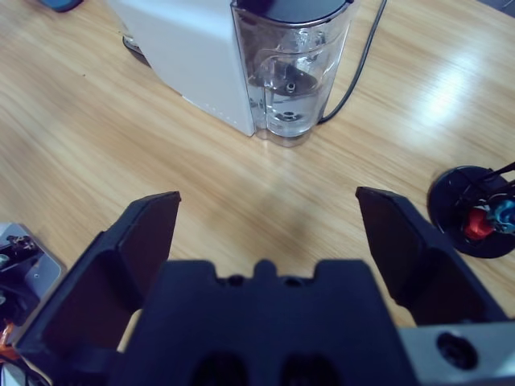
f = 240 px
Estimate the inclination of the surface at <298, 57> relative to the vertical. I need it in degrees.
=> 7
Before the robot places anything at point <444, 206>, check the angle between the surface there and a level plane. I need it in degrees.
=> 8
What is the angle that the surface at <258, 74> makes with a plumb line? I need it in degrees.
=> 5
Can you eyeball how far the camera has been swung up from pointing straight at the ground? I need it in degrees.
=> 19
